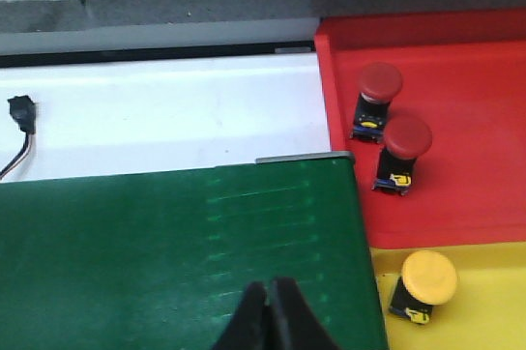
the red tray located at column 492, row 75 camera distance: 494 mm
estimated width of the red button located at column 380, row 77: 35 mm
